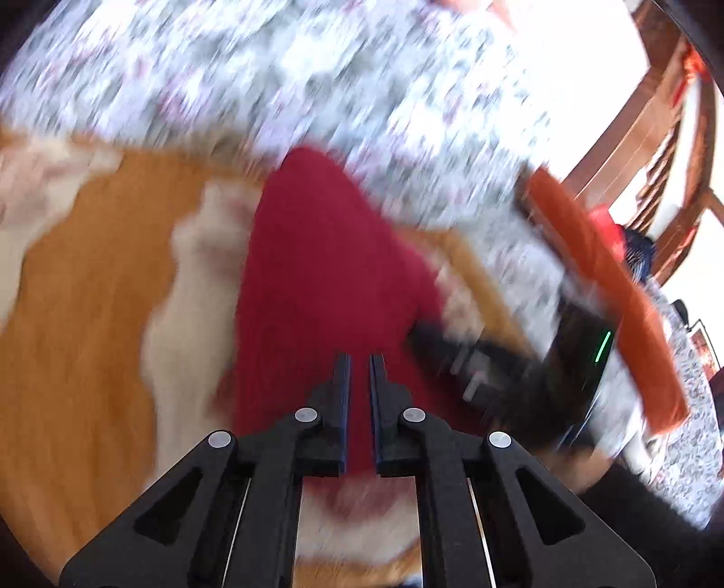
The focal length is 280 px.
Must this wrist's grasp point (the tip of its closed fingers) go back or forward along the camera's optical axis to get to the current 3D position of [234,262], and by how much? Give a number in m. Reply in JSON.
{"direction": "forward", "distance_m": 0.095}

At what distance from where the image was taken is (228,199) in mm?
284

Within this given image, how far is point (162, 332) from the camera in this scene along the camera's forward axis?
0.15m

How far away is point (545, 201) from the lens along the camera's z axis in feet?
1.54

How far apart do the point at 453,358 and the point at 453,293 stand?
0.725ft

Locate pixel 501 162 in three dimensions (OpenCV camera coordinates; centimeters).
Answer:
(31.5, -29.4, 50.6)

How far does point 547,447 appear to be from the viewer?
0.14 m

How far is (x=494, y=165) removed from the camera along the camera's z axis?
502 millimetres

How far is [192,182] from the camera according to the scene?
268 mm

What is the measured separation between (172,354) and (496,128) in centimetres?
64.9

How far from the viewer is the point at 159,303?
15.9 cm

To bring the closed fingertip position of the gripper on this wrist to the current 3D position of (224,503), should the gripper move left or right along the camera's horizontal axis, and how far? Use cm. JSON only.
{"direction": "left", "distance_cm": 3.3}

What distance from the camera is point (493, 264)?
18.03 inches

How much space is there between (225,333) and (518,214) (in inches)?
25.29

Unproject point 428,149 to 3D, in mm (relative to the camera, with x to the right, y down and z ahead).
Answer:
(126, -263, 441)

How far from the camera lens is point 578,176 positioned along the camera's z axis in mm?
909

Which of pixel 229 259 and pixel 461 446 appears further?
pixel 229 259

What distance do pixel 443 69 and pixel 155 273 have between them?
0.54 m

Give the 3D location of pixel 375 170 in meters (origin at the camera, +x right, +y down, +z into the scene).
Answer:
(0.028, -0.204, 0.422)

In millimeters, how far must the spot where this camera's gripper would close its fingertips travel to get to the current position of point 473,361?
117

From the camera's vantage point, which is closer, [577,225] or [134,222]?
[134,222]

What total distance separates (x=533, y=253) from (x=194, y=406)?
1.885 feet

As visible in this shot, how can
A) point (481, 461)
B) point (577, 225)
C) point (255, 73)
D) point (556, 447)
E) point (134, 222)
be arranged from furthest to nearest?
point (577, 225)
point (255, 73)
point (134, 222)
point (556, 447)
point (481, 461)

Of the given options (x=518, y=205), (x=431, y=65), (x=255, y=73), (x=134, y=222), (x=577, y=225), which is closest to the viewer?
(x=134, y=222)

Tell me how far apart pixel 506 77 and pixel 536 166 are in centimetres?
24.2

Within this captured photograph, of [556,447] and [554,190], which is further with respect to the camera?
[554,190]

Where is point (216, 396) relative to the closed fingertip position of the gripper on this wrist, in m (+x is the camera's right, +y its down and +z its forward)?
(-0.086, 0.027, 0.016)
